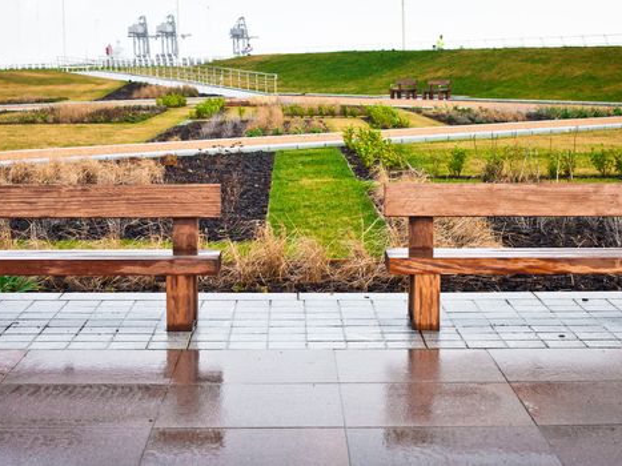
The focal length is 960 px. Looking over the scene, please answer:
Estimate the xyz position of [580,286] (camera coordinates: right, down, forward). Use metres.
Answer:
(2.15, 0.43, 7.69)

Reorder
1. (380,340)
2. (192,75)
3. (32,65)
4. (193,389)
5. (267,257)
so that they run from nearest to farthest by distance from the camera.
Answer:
(193,389), (380,340), (267,257), (192,75), (32,65)

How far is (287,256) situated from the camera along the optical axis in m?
8.05

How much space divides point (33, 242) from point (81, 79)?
52380 mm

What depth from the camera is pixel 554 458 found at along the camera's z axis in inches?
158

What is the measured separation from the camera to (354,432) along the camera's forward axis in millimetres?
4334

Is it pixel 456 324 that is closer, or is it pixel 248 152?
pixel 456 324

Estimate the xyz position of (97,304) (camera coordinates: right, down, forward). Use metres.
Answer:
(-1.52, 0.51, 6.83)

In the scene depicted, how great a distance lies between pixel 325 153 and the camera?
16.3 m

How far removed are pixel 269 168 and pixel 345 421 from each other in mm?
10506

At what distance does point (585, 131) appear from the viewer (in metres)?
21.6

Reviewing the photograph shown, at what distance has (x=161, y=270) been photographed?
5925mm

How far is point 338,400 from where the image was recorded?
15.7 feet

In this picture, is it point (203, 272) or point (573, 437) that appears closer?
point (573, 437)

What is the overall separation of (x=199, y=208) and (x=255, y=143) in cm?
1196

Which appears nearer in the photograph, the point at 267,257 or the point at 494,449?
the point at 494,449

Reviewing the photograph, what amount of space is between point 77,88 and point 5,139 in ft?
95.9

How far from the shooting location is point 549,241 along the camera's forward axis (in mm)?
9326

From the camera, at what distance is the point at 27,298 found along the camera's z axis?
22.9 ft

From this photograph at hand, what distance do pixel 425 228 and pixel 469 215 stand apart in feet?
0.97

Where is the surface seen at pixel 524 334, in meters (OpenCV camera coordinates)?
(1.33, 0.64, 6.01)

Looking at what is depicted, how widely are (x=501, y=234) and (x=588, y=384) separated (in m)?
4.18

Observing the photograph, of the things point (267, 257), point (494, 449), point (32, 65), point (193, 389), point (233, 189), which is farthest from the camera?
point (32, 65)
